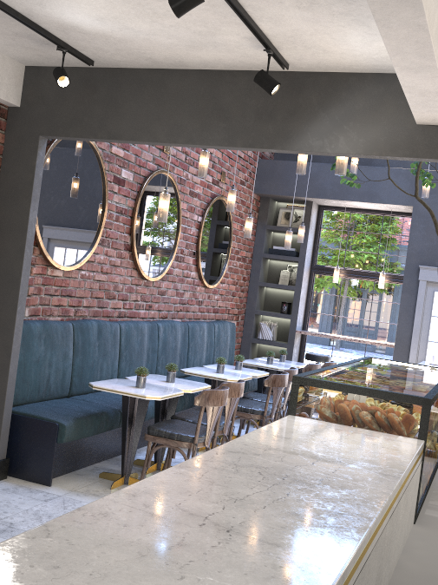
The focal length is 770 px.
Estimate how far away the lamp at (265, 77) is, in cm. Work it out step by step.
Edge pixels: (271, 53), (255, 83)
Physical size ≈ 19.0 cm
Apparent size = √((271 - 255)² + (83 - 53)²) = 34 px
Distance = focal length · physical size / apparent size = 770 · 19.0 / 34 = 430.3 cm
